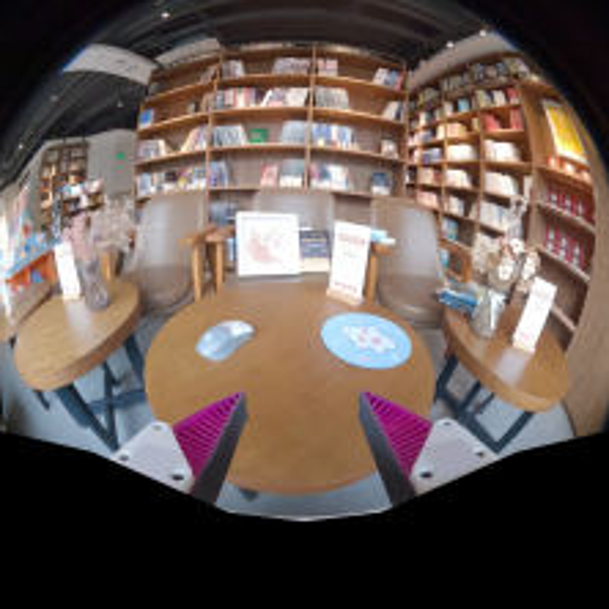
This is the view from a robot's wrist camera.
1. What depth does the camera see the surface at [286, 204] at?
Approximately 1172 mm
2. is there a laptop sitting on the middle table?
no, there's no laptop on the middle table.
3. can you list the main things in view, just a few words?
bookshelves, chairs, round tables, mouse, blue mat, framed picture, signs, dried flowers
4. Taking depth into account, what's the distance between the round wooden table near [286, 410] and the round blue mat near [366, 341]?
Approximately 240 mm
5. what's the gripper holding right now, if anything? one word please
nothing
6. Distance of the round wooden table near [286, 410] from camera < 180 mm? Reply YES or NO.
NO
